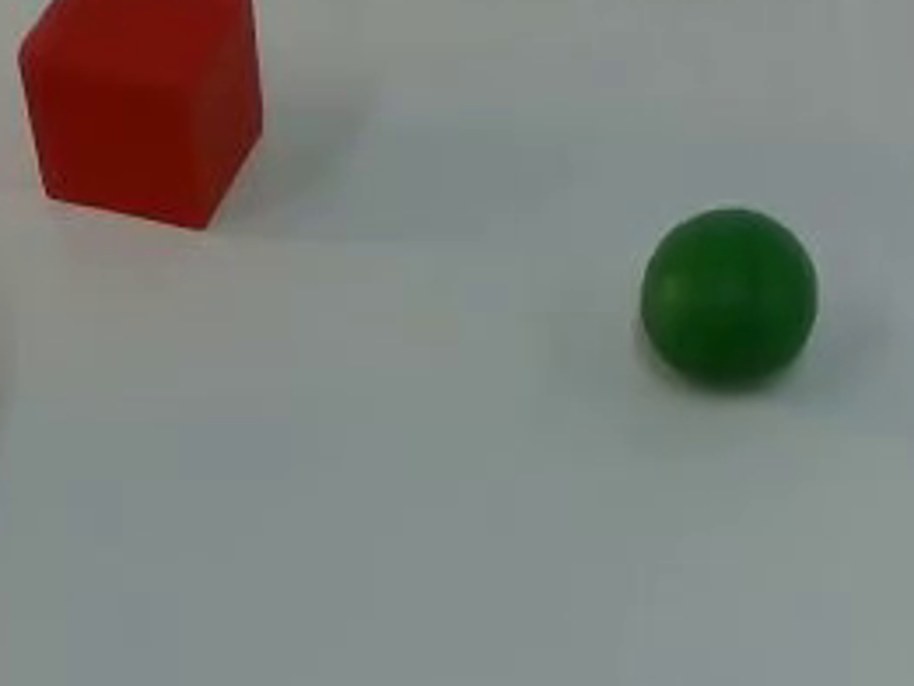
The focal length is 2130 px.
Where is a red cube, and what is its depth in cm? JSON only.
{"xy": [141, 78], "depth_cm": 54.6}
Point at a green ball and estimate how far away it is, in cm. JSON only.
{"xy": [726, 306], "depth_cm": 51.4}
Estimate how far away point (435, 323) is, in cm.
55.5
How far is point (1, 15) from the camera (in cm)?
64.8
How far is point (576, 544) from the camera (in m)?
0.504
